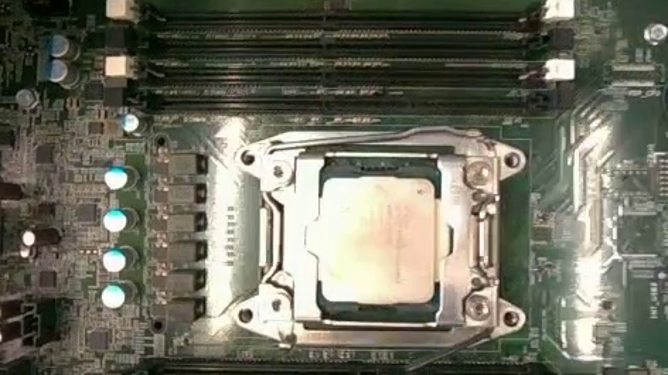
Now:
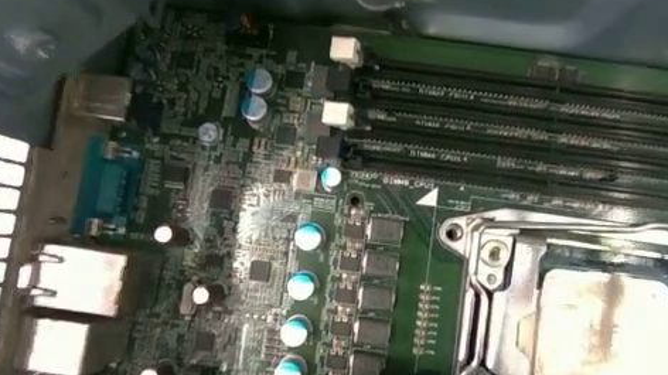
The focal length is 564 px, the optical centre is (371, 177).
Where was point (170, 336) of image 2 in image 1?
[18, 277]
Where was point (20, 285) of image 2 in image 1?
out of view
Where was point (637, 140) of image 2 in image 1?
[404, 56]
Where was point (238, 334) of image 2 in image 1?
[76, 269]
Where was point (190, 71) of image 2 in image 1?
[3, 44]
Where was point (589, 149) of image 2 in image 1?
[362, 68]
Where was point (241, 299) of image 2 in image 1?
[74, 238]
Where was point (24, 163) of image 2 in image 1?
out of view
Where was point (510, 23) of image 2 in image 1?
out of view
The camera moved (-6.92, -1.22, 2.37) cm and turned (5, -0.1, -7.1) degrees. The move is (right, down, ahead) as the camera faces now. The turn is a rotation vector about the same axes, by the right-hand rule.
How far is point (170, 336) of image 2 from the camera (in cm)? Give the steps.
Match in image 1: (18, 277)
Lens distortion: small
Corrected for the turn = (18, 277) rotated by (-5, 0.1, 7.1) degrees = (1, 283)
Parallax in x = 1 − 170 = -169 px
Pixels from centre = 1 − 371 = -370 px
Depth = (focal length × move right − pixels from centre × move ahead) / parallax = (564 × (-6.92) − (-370) × 2.37) / (-169) = (-3902.88 − (-876.9)) / (-169) = -3025.98 / (-169) = 17.9 cm
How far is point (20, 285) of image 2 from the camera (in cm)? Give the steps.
Match in image 1: out of view, so can't triangulate
Depth by eye ≈ 14.6 cm
